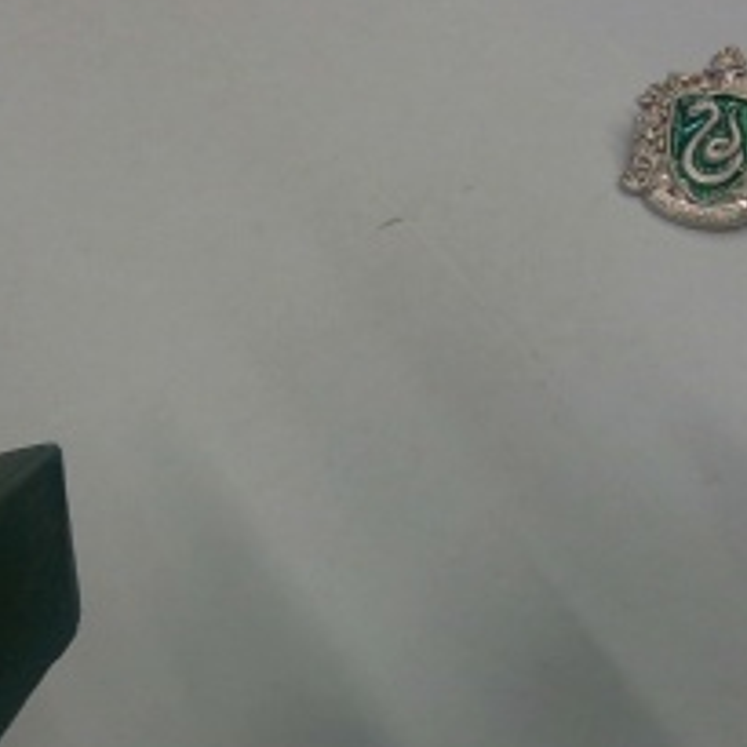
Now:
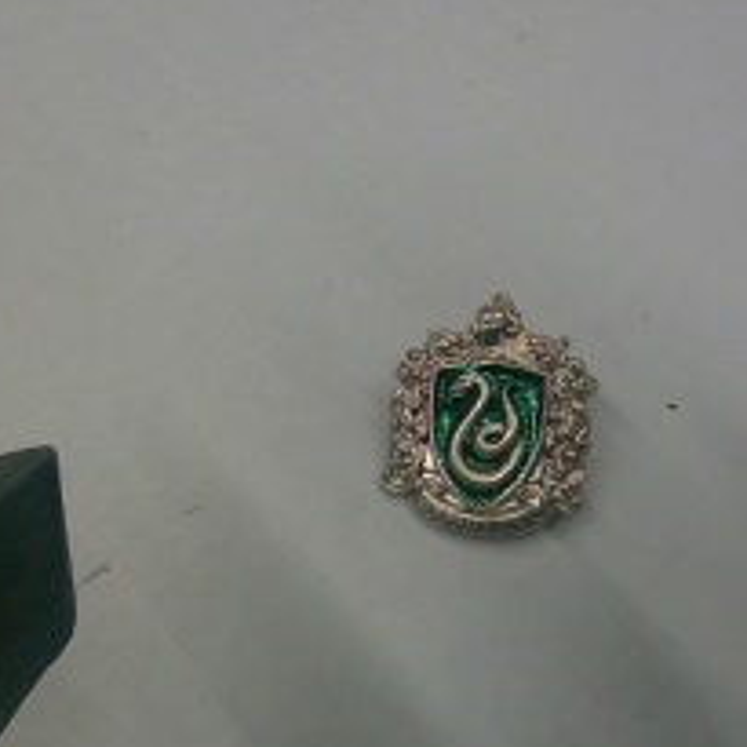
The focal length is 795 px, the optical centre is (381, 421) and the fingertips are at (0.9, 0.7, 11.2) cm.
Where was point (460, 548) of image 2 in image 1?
[681, 234]
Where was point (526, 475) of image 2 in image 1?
[742, 179]
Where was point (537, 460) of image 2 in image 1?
out of view
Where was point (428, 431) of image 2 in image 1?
[664, 143]
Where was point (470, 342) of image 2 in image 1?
[705, 79]
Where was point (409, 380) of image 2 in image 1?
[651, 106]
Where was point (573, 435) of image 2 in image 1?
out of view
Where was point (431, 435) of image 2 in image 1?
[667, 146]
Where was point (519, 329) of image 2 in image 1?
[745, 72]
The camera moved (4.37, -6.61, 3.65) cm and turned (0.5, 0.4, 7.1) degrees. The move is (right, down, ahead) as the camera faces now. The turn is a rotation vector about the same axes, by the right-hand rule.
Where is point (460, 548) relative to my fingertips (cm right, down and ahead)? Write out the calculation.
Same point in image 1: (681, 234)
Lens distortion: small
With the camera's turn undone = (681, 234) rotated by (-0.5, -0.4, -7.1) degrees = (649, 207)
Disparity in y = 207 - 548 = -341 px
Pixels from centre = 207 - 421 = -214 px
Depth = (focal length * move down - pixels from centre * move ahead) / disparity = (795 * (-6.61) - (-214) * 3.65) / (-341) = (-5254.95 - (-781.1)) / (-341) = -4473.85 / (-341) = 13.1 cm
Right of the camera = (x - centre x) * depth / focal length = (460 - 381) * 13.1 / 795 = 1.3 cm
Down from the camera = (y - centre y) * depth / focal length = (548 - 421) * 13.1 / 795 = 2.1 cm
From the fingertips = (right, down, depth) - fingertips = (1.3, 2.1, 13.1) - (0.9, 0.7, 11.2) = (0.4, 1.4, 1.9) cm
Between the fingers? no
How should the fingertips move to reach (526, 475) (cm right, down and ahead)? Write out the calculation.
Same point in image 1: (742, 179)
Lens distortion: small
With the camera's turn undone = (742, 179) rotated by (-0.5, -0.4, -7.1) degrees = (702, 145)
Disparity in y = 145 - 475 = -330 px
Pixels from centre = 145 - 421 = -276 px
Depth = (focal length * move down - pixels from centre * move ahead) / disparity = (795 * (-6.61) - (-276) * 3.65) / (-330) = (-5254.95 - (-1007.4)) / (-330) = -4247.55 / (-330) = 12.9 cm
Right of the camera = (x - centre x) * depth / focal length = (526 - 381) * 12.9 / 795 = 2.4 cm
Down from the camera = (y - centre y) * depth / focal length = (475 - 421) * 12.9 / 795 = 0.9 cm
From the fingertips = (right, down, depth) - fingertips = (2.4, 0.9, 12.9) - (0.9, 0.7, 11.2) = (1.5, 0.2, 1.7) cm
Between the fingers? maybe
